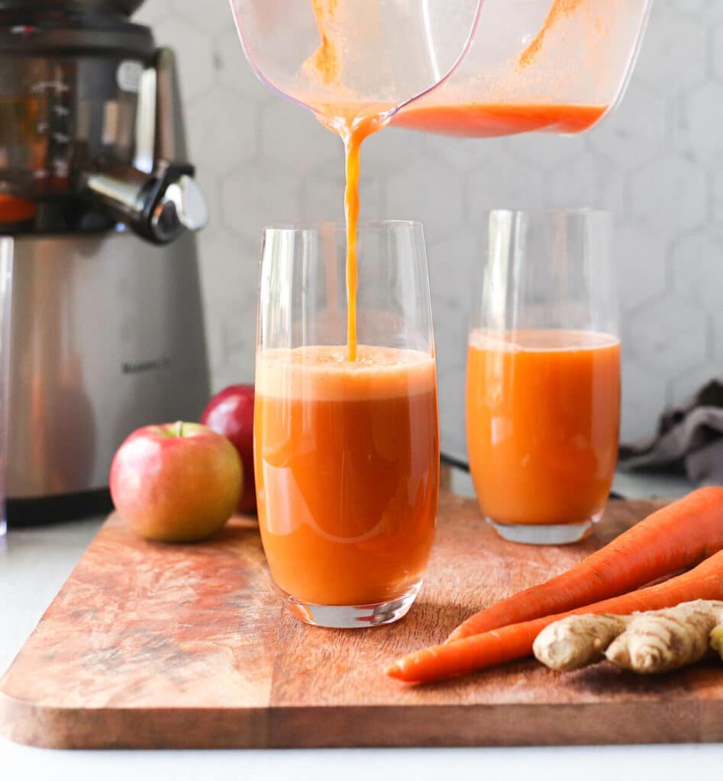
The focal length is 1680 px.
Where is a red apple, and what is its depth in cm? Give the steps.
Pixel: (175, 482)
Endpoints: (110, 483), (241, 480)
Apparent size = √((241 - 110)² + (483 - 480)²) = 131 px
Physical size ≈ 6.7 cm
Distance = focal length × physical size / apparent size = 1680 × 6.7 / 131 = 85.9 cm
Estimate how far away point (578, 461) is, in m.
0.852
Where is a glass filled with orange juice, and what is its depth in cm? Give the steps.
Pixel: (345, 422)
Endpoints: (341, 225), (348, 625)
Apparent size = √((348 - 341)² + (625 - 225)²) = 400 px
Physical size ≈ 17.2 cm
Distance = focal length × physical size / apparent size = 1680 × 17.2 / 400 = 72.2 cm
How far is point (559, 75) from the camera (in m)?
0.780
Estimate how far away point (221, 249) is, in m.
1.104
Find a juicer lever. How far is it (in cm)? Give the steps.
Pixel: (150, 198)
Endpoints: (85, 183), (206, 213)
Apparent size = √((206 - 85)² + (213 - 183)²) = 125 px
Physical size ≈ 6.5 cm
Distance = focal length × physical size / apparent size = 1680 × 6.5 / 125 = 87.4 cm
